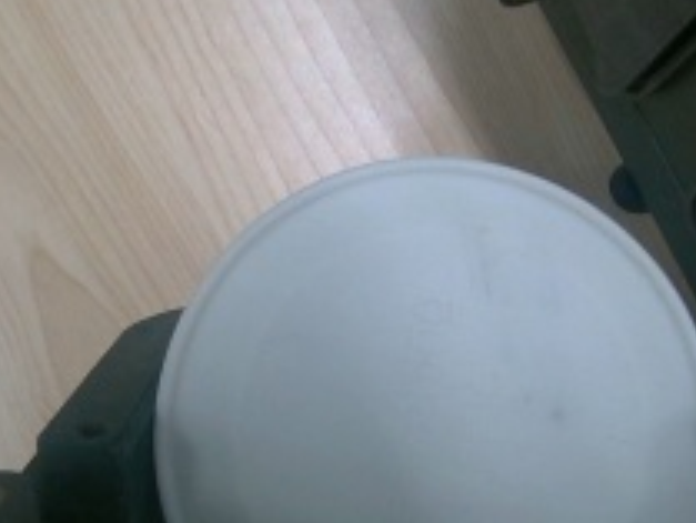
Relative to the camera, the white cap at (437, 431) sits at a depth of 7.8 cm.
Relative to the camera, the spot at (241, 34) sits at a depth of 32.2 cm.
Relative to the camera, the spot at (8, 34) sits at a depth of 32.3 cm.
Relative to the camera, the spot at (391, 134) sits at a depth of 31.0 cm.
